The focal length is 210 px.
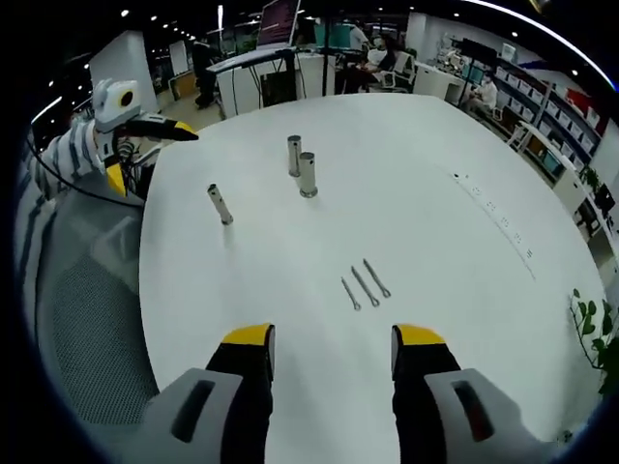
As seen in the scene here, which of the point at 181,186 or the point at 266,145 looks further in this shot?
the point at 266,145

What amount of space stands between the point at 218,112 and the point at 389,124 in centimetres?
304.5

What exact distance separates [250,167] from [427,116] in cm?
57.2

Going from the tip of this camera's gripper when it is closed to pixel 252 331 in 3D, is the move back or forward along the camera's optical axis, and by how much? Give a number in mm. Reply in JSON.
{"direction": "back", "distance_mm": 32}

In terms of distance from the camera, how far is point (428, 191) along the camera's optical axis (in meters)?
0.305

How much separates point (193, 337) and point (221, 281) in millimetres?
76

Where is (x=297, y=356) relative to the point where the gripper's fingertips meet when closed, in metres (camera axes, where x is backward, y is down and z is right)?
(-0.048, 0.054, -0.029)

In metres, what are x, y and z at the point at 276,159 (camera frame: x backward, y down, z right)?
(-0.341, -0.137, -0.083)

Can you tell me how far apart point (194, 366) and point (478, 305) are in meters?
0.344

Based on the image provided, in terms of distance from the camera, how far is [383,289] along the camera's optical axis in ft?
0.698

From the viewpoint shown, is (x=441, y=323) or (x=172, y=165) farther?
(x=172, y=165)

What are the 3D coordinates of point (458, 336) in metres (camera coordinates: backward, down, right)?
(-0.178, 0.116, 0.158)

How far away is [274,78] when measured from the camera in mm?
1662

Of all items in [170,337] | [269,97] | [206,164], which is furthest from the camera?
[269,97]

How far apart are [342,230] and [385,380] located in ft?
0.599

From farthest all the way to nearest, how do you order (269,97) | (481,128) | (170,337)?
(269,97), (481,128), (170,337)

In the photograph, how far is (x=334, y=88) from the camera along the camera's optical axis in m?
1.813

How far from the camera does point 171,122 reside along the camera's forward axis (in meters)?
0.217

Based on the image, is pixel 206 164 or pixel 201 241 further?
pixel 206 164

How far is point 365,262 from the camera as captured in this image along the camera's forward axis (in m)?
0.231

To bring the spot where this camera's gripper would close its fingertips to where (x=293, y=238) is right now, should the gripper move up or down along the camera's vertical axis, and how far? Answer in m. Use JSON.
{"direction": "up", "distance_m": 0.060}

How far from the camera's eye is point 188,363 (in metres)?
0.155

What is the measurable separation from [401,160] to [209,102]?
385.7 cm

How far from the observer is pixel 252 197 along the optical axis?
28.8cm

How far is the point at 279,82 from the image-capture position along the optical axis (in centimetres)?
175.3

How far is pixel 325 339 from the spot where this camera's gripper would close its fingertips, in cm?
7.1

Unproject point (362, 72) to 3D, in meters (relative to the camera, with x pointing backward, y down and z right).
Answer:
(-1.716, -1.852, 0.443)
